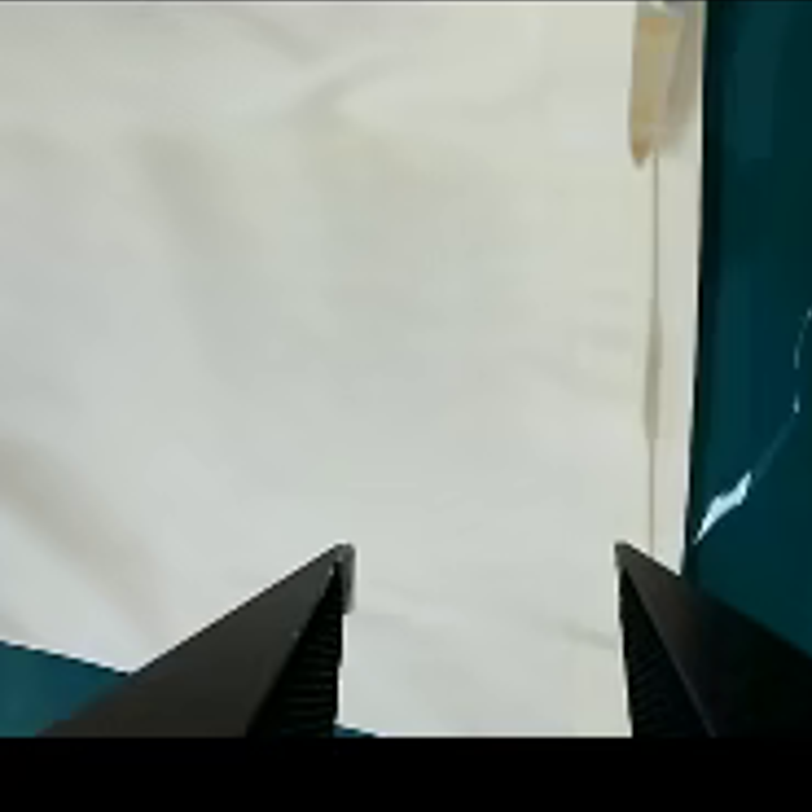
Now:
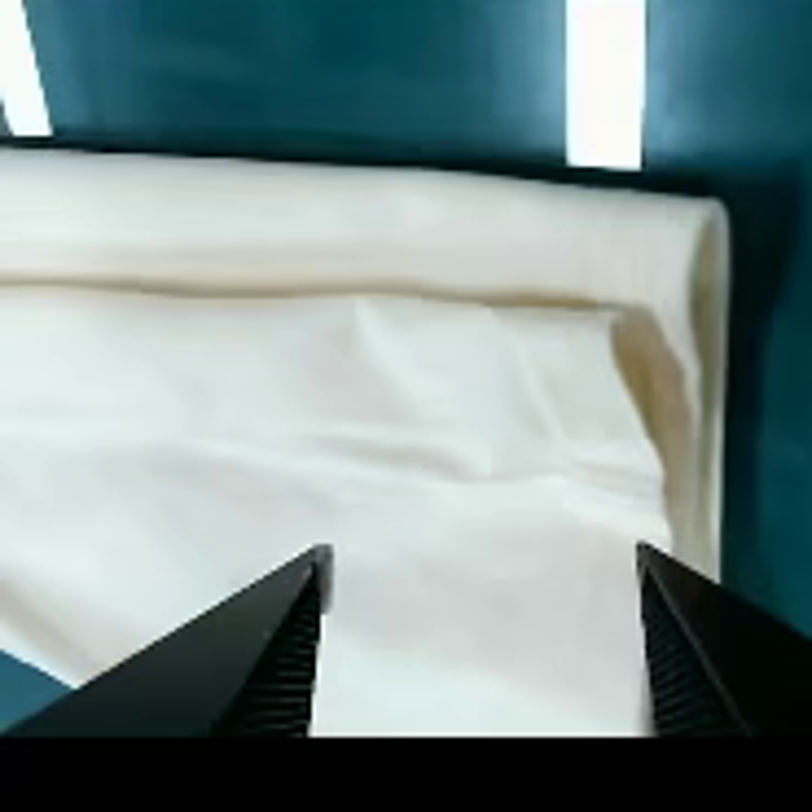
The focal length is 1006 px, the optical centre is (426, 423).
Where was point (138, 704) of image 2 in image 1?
on the gripper
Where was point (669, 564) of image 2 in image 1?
on the gripper
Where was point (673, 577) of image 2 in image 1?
on the gripper
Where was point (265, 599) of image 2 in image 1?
on the gripper
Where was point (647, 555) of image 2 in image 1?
on the gripper
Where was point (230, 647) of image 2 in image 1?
on the gripper
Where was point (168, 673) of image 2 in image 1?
on the gripper
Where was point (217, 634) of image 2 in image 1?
on the gripper
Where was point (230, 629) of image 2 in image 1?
on the gripper
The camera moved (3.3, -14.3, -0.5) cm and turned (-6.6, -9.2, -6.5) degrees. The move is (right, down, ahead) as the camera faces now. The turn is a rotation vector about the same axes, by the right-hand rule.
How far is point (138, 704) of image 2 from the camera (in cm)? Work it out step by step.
In image 1: it moves with the camera, so can't triangulate
Estimated depth ≈ 11.1 cm
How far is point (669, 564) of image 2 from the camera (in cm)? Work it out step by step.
In image 1: it moves with the camera, so can't triangulate
Estimated depth ≈ 15.4 cm
